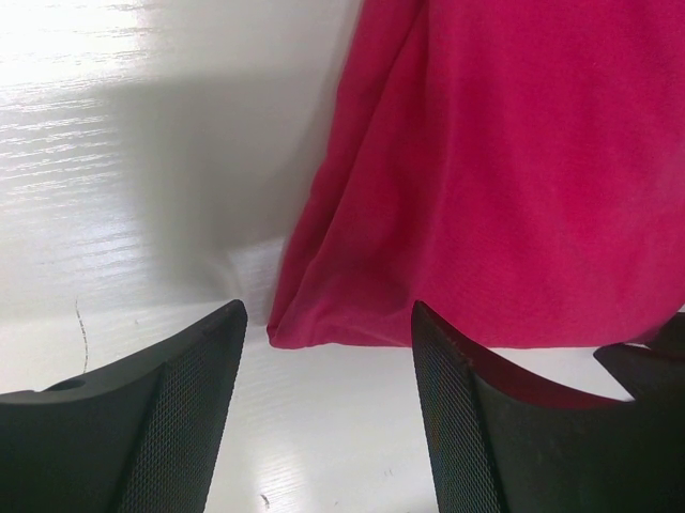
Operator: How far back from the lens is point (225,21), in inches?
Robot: ~4.2 inches
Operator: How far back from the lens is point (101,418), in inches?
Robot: ~2.5 inches
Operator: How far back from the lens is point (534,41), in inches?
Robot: ~5.0 inches
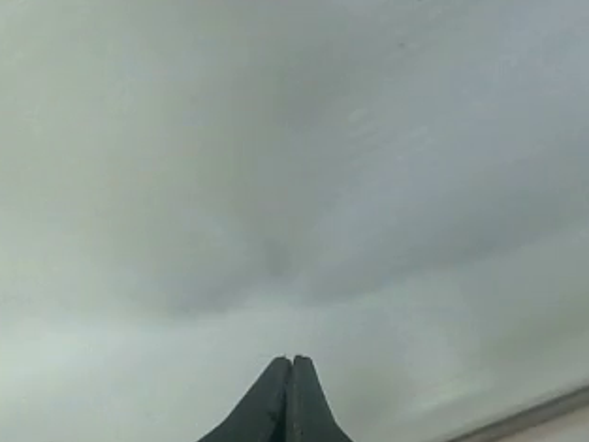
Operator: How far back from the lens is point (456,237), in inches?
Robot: ~5.9 inches
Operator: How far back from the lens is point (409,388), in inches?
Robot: ~7.5 inches
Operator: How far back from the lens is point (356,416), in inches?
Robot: ~7.8 inches
